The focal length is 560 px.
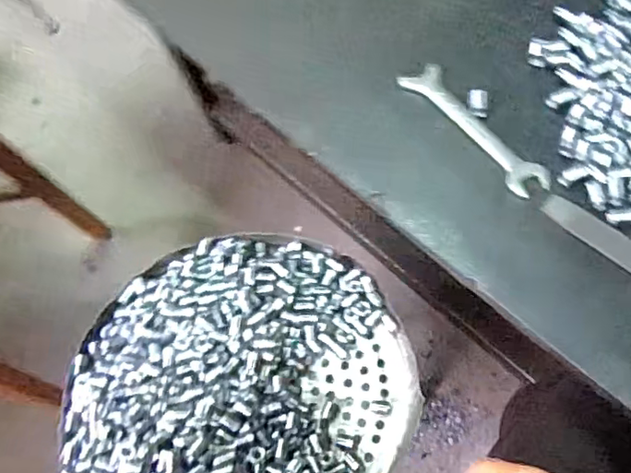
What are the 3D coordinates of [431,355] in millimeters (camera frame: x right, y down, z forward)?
(219, 224, 1009)

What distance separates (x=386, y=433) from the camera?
1.975 feet

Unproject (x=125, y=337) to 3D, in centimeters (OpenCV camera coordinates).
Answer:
(-20.2, 11.9, 67.3)

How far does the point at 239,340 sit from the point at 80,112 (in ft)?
3.006

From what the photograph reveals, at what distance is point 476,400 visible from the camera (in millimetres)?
951

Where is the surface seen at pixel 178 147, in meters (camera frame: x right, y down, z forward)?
(-0.272, -0.178, 1.335)

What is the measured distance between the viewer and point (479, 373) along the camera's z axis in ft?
3.214

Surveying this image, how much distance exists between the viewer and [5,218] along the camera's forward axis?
4.679 ft

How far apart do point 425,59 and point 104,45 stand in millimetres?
976

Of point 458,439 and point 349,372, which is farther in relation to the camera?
point 458,439

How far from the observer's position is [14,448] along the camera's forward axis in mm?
1209

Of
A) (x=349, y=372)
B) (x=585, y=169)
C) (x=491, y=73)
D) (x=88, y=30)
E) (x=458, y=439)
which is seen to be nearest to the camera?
(x=585, y=169)

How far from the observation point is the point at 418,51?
0.566 meters

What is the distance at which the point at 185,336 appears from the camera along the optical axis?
65.0 cm

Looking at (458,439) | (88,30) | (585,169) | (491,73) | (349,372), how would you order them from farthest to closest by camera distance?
1. (88,30)
2. (458,439)
3. (349,372)
4. (491,73)
5. (585,169)

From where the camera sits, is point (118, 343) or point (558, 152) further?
point (118, 343)

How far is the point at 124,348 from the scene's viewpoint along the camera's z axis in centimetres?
66.8

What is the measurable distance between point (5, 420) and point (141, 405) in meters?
0.746

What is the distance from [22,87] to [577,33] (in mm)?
1239

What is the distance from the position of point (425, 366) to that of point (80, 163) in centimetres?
86.3

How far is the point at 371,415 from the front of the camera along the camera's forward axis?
61.8 cm

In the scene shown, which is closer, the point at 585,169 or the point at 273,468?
the point at 585,169

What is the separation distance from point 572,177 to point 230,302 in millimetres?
390
